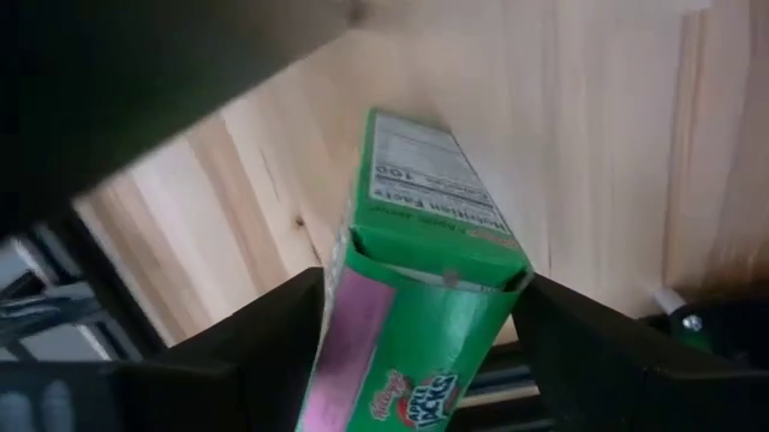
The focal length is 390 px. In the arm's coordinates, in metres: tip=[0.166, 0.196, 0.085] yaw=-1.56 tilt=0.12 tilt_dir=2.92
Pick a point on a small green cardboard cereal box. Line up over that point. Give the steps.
Small green cardboard cereal box: at (430, 271)
Spot straight below the gripper: (423, 286)
Gap right in the image ≈ 0.000 m
Gap up in the image ≈ 0.019 m
Image right, in the arm's axes = (cos(yaw), sin(yaw)) = (cos(-1.56), sin(-1.56)) = (0.011, -1.000)
Image up, in the arm's axes = (-sin(yaw), cos(yaw)) = (1.000, 0.011)
Move = gap right × image right + gap up × image up = 0.000 × (0.011, -1.000) + 0.019 × (1.000, 0.011) = (0.019, 0.000) m
Goal = tip + move = (0.166, 0.196) + (0.019, 0.000) = (0.185, 0.196) m
Length of the move = √(0.019² + 0.000²) = 0.019 m
Already lined up (within 0.02 m)? 0.019 < 0.02, so yes
